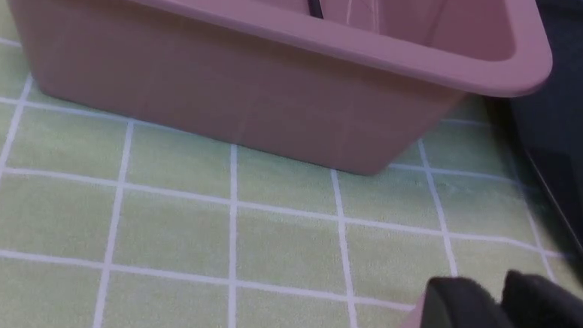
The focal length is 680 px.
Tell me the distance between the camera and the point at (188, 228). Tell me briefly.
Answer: 26.8 cm.
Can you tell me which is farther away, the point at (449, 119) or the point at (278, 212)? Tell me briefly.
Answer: The point at (449, 119) sits farther back.
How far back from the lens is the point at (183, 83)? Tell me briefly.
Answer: Around 27.0 cm.
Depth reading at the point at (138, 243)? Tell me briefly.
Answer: I'd say 25.6 cm.
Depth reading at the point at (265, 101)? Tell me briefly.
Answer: Approximately 27.3 cm.
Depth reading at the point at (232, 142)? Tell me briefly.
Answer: Roughly 30.5 cm from the viewpoint.
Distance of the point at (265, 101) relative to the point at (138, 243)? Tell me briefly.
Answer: approx 7.5 cm
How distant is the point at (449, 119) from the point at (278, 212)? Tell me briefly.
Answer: Straight line: 12.6 cm.
